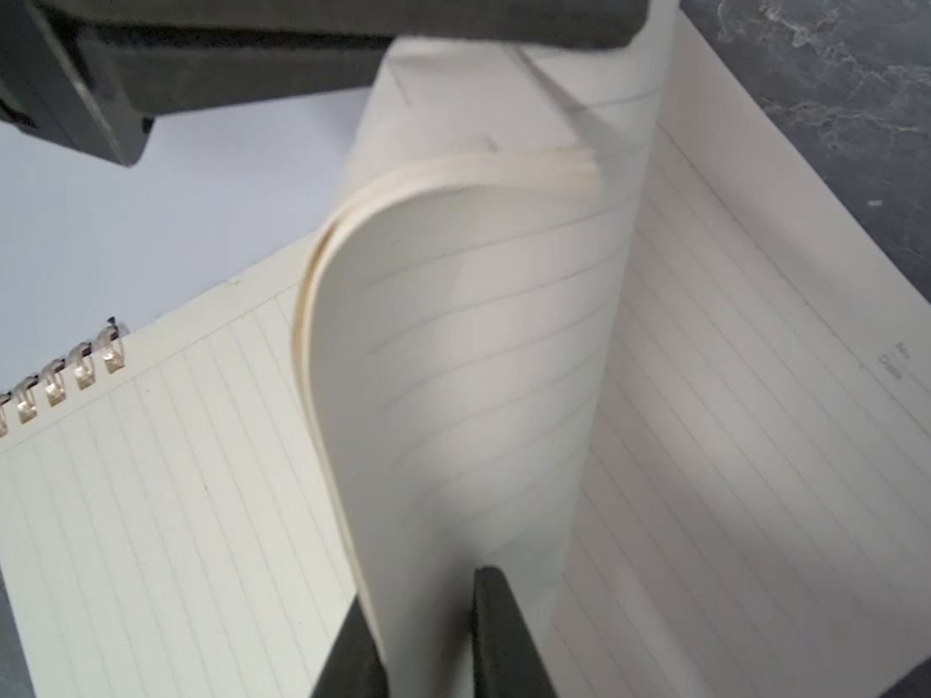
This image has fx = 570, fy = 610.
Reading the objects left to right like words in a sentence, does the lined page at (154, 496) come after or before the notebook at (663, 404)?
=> before
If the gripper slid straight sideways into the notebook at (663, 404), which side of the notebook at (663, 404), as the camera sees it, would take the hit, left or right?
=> left
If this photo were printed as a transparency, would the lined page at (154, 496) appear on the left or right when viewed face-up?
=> left
